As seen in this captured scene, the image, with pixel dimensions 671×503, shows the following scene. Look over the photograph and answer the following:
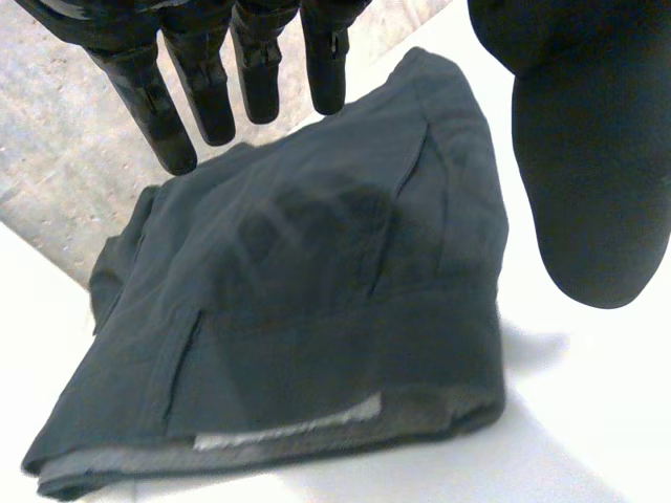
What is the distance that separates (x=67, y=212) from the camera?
1.552 feet

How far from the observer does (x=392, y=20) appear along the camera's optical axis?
56.1cm

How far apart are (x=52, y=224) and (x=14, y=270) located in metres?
0.078

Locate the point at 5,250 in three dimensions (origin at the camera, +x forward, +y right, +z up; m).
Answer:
(0.420, -0.340, 0.004)

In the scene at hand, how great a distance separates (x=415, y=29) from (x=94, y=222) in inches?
19.59

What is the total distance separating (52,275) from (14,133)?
156mm

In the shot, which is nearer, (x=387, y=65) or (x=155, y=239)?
(x=155, y=239)

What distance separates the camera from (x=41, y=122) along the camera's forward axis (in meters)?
0.439

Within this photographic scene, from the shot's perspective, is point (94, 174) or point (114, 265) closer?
point (114, 265)

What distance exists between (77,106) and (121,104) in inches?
1.73

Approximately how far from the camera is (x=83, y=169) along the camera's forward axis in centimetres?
46.7

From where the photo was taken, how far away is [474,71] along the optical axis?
316 millimetres

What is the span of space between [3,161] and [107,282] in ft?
0.697

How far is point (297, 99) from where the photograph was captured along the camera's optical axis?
0.540 meters

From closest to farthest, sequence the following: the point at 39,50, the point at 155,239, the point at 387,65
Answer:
the point at 155,239 → the point at 39,50 → the point at 387,65

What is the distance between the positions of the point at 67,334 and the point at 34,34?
30.7 cm

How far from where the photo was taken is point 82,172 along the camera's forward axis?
467 mm

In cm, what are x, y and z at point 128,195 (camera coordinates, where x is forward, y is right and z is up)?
(49.3, -25.1, 7.2)

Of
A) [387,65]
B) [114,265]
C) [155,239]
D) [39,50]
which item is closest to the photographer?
[155,239]

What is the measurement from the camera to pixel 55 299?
436 millimetres

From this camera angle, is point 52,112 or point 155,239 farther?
point 52,112

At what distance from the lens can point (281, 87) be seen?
52.8 centimetres

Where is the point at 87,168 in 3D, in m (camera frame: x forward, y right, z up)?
(0.468, -0.285, 0.100)
